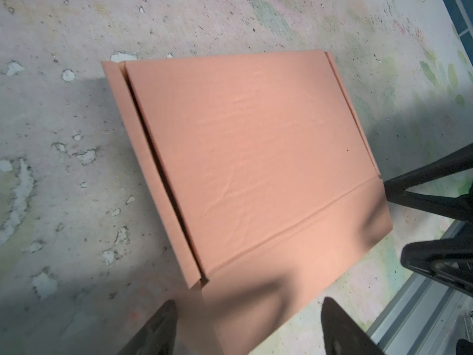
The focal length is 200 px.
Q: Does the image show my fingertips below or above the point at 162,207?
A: Below.
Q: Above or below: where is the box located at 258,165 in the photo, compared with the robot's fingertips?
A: Above.
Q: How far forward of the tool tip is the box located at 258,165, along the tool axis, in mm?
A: 45 millimetres.
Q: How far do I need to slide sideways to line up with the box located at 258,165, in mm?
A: 7 millimetres to the right.
